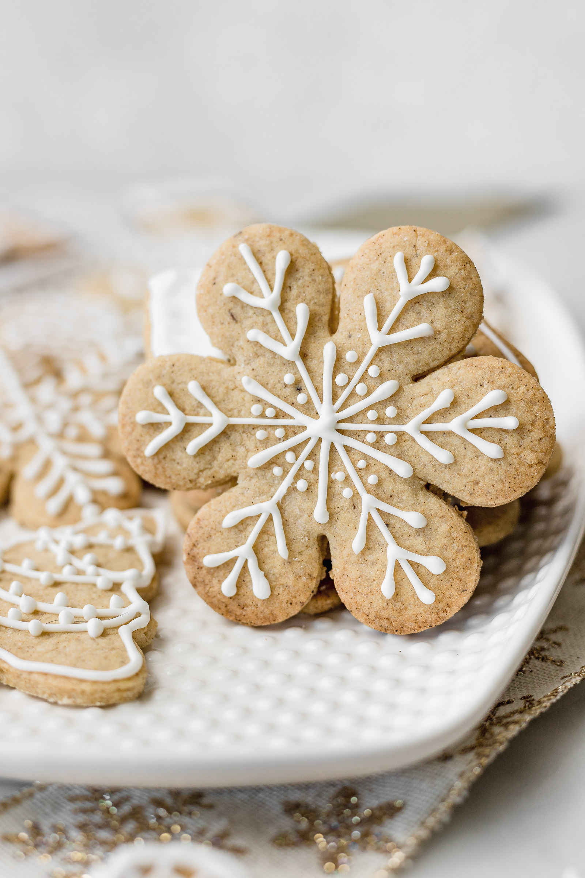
* **required jaw opening for the snowflake-shaped cookie @ column 338, row 429:** 9 cm.
* **viewer distance to the snowflake-shaped cookie @ column 338, row 429:** 25 cm.
